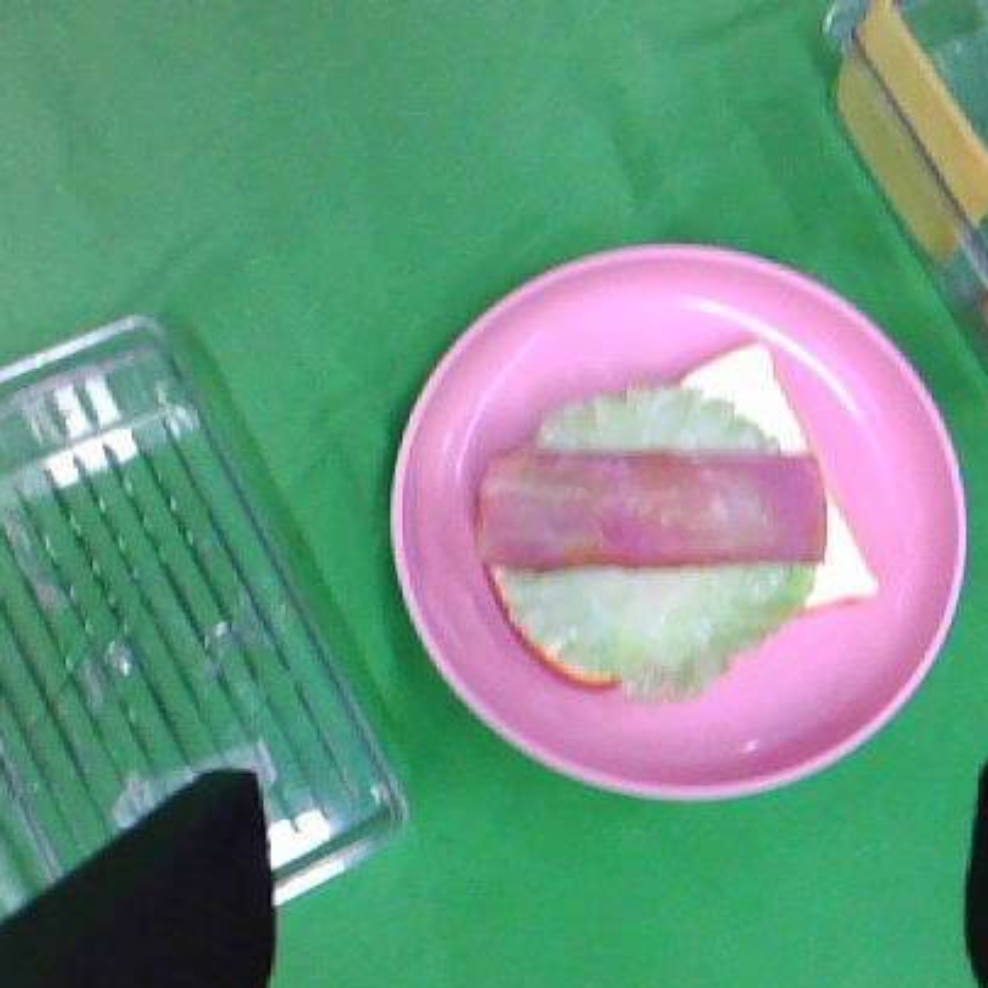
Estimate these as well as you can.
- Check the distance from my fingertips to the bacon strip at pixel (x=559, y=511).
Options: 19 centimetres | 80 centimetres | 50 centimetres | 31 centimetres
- 31 centimetres
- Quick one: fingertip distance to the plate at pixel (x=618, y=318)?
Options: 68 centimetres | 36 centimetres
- 36 centimetres
